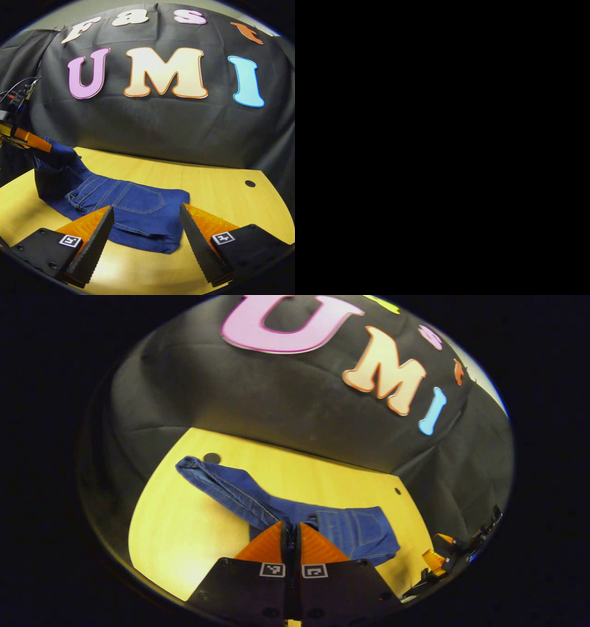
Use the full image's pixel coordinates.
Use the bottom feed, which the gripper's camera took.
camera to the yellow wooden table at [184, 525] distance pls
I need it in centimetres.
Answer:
20.8 centimetres
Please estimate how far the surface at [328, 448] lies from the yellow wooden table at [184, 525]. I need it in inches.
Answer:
19.4 inches
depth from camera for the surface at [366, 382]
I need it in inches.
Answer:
12.5 inches
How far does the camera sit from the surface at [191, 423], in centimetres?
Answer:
36.4 centimetres
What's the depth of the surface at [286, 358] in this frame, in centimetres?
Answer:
26.2 centimetres
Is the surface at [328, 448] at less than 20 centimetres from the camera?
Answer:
no
